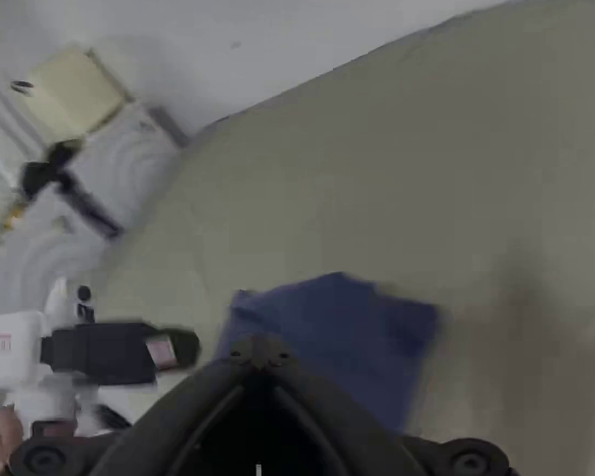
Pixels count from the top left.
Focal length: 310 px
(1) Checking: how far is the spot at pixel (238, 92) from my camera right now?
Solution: 127.2 cm
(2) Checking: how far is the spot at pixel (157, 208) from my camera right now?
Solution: 109.1 cm
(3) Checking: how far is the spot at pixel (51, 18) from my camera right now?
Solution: 105.2 cm
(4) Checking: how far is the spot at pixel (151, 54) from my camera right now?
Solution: 118.6 cm
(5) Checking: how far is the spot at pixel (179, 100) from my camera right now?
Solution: 138.5 cm
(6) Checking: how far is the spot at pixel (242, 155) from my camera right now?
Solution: 92.4 cm
